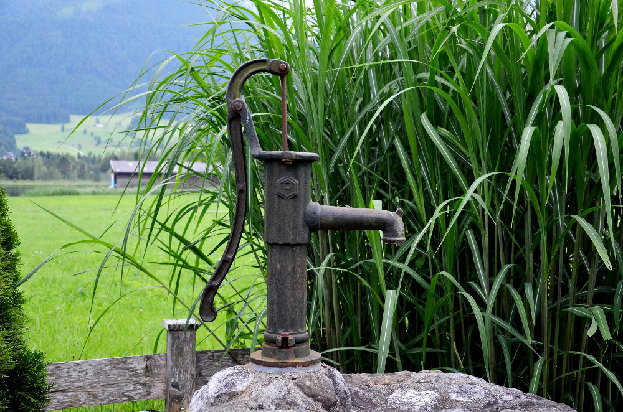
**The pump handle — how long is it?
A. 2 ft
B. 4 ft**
A. 2 ft

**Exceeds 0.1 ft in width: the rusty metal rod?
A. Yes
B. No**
B. No

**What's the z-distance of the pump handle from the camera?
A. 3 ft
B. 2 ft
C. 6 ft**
C. 6 ft

